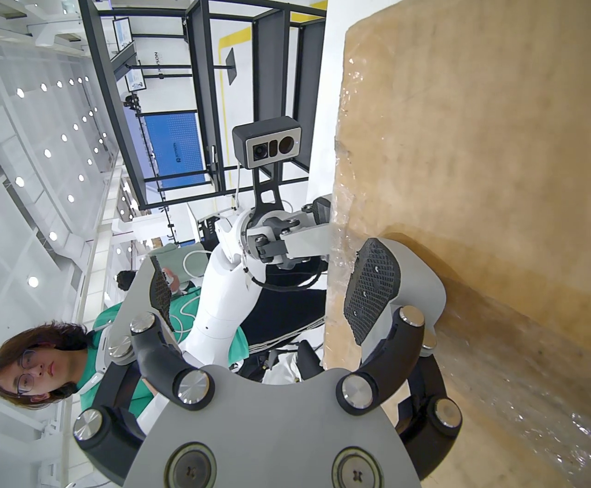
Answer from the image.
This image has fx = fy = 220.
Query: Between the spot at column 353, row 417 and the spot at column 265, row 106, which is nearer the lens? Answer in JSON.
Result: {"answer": "spot at column 353, row 417"}
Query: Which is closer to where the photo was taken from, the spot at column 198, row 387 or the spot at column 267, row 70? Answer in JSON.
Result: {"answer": "spot at column 198, row 387"}
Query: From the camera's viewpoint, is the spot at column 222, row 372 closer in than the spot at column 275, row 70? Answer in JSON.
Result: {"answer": true}
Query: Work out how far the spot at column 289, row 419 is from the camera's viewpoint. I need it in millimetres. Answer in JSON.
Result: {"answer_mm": 53}
